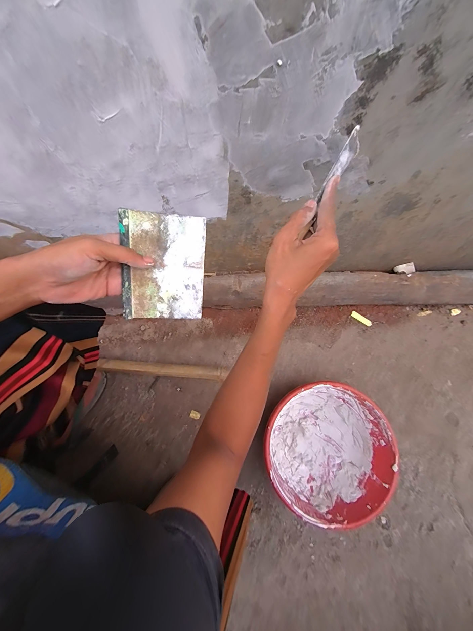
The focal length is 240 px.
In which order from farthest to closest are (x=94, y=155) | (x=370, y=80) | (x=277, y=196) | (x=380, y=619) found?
(x=380, y=619), (x=277, y=196), (x=94, y=155), (x=370, y=80)

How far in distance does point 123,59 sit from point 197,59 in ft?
0.213

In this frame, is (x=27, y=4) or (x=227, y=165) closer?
(x=27, y=4)

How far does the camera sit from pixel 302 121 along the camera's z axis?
0.263m

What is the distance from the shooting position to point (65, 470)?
45.4cm

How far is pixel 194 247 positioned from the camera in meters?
0.275

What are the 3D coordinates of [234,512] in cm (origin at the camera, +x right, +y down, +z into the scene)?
(-0.3, 31.4, 38.4)

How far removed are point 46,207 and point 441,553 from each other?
98.3cm

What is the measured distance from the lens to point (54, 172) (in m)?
0.319

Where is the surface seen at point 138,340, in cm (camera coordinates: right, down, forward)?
(-24.9, 6.3, 61.5)

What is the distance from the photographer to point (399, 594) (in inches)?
19.02

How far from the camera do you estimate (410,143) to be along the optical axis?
29.3 centimetres

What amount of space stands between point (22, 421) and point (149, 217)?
13.88 inches

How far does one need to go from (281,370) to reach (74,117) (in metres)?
0.571

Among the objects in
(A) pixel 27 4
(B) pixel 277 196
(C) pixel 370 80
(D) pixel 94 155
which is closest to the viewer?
(A) pixel 27 4

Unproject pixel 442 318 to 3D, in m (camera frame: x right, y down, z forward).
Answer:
(0.555, 0.007, 0.650)

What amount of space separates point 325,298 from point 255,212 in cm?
29.8

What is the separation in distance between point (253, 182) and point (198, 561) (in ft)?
1.370

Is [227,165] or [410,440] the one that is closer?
[227,165]

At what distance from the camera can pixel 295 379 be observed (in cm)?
59.5

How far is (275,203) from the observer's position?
38.4 centimetres

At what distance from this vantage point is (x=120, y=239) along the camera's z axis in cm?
25.5

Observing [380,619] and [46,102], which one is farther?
[380,619]
